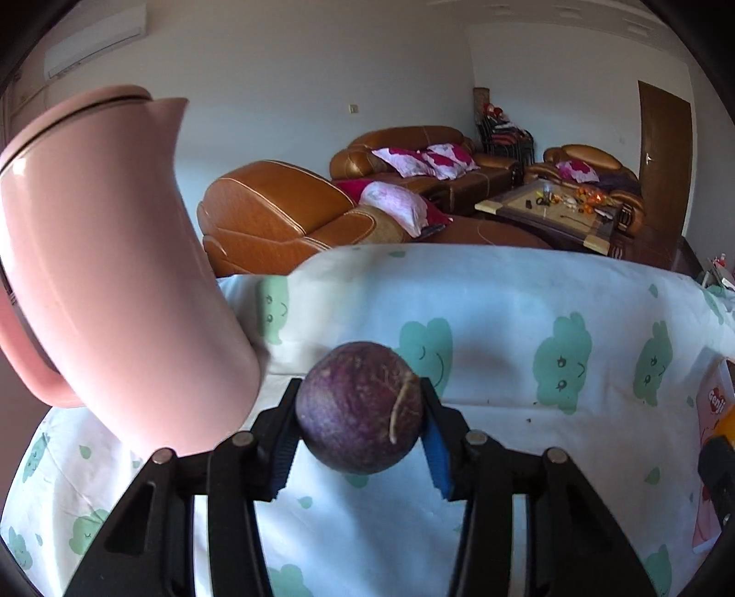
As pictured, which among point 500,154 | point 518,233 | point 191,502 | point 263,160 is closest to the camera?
point 191,502

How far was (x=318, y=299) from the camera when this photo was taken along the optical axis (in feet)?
0.62

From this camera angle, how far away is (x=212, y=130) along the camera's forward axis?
4.872 ft

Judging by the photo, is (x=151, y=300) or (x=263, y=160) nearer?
(x=151, y=300)

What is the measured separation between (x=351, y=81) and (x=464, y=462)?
2.91 meters

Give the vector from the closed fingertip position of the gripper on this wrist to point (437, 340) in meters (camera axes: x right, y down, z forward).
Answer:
(0.048, -0.019, 0.036)

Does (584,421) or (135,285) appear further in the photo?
(584,421)

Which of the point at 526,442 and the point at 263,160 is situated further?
the point at 263,160

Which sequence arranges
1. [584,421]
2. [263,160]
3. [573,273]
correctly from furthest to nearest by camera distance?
[263,160] > [573,273] > [584,421]

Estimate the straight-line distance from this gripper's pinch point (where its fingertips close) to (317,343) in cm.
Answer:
7.0

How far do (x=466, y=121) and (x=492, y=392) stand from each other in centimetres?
431.8

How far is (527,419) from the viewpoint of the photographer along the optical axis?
141 mm

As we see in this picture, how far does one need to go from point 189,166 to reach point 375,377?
6.997 ft

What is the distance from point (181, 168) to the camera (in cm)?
147.1

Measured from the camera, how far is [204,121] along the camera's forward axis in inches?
55.56

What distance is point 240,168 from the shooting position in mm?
1012

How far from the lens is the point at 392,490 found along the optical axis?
0.12 meters

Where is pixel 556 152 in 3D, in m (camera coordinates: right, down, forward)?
(2.533, -2.079, 2.507)

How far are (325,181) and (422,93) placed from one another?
273.4 cm

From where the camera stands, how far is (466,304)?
0.16 m

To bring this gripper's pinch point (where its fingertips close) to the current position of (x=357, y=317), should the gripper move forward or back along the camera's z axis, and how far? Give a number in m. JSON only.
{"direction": "forward", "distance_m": 0.050}

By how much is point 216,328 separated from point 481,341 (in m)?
0.16

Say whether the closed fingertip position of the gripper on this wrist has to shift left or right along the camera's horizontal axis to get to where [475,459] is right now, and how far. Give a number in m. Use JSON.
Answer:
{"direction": "right", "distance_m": 0.034}

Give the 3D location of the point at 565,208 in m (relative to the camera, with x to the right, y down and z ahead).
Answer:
(1.266, -0.646, 1.292)

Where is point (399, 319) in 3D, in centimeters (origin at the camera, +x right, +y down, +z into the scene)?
(2.5, 0.4, 17.3)

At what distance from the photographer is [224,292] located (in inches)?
9.64

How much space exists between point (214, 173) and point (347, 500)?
216.5 cm
